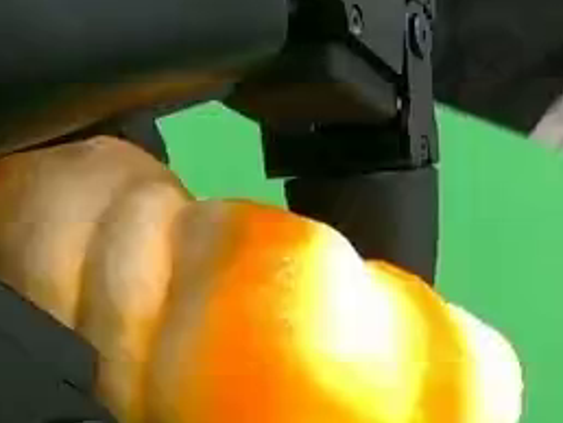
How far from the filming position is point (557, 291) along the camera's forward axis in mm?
383

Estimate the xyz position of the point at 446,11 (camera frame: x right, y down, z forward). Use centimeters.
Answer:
(17.6, -21.1, 93.4)

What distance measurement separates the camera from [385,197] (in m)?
0.14

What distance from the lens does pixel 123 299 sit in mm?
103

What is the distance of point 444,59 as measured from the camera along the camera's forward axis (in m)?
0.96

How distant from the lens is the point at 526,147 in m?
0.53

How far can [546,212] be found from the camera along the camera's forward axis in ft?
1.48

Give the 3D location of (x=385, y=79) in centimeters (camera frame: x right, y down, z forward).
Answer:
(1.7, -2.1, 13.9)

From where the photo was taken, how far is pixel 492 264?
0.38 metres

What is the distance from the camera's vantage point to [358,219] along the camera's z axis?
0.14 metres

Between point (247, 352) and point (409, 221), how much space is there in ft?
0.18

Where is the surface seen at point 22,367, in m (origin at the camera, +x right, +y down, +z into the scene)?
(-0.026, 0.016, 0.087)

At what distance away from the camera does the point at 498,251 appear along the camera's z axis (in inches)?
15.50
